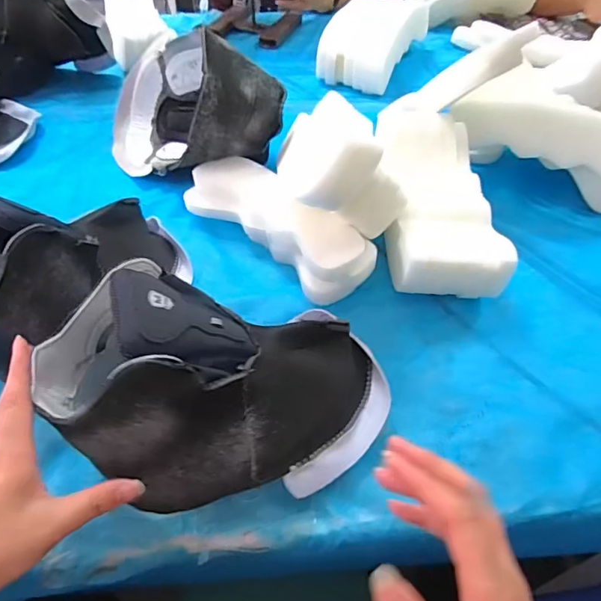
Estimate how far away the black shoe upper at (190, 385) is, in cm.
37.5
